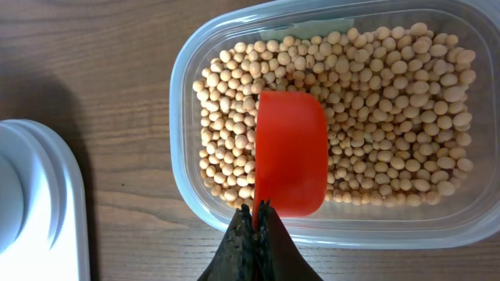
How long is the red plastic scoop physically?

5.7 centimetres

